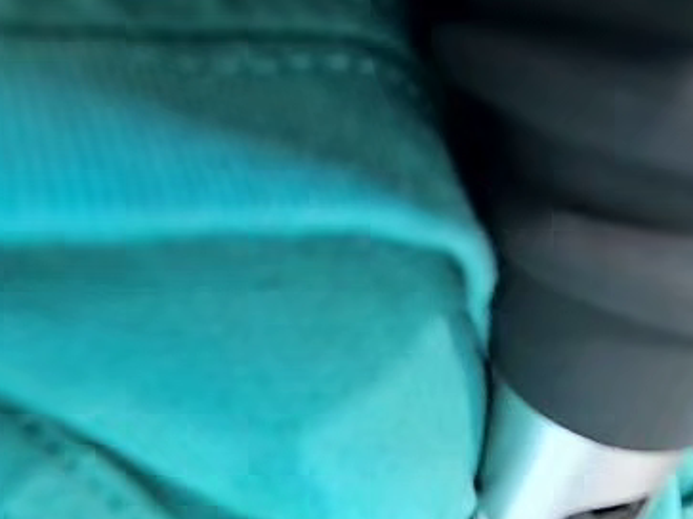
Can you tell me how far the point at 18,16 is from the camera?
6.6 cm

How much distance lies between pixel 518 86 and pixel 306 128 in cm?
2.5

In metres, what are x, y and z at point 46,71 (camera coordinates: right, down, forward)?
(-0.032, -0.020, 0.065)

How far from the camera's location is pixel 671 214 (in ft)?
0.199

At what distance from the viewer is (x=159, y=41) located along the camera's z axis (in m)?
0.069

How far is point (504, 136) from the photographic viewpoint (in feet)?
0.224

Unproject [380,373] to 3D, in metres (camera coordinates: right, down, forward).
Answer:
(0.004, 0.014, 0.069)

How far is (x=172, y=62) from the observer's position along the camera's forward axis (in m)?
0.069

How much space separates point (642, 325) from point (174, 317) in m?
0.053

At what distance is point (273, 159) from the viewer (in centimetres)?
6.7

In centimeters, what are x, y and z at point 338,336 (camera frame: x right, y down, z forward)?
(-0.1, 0.9, 6.8)

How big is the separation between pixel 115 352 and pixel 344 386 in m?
0.026

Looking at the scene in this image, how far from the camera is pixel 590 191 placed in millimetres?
63

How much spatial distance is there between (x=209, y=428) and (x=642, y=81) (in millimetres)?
59

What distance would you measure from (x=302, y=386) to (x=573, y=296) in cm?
3.3

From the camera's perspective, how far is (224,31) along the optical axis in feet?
0.228

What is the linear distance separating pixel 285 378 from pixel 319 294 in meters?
0.011

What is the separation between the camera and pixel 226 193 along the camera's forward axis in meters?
0.064
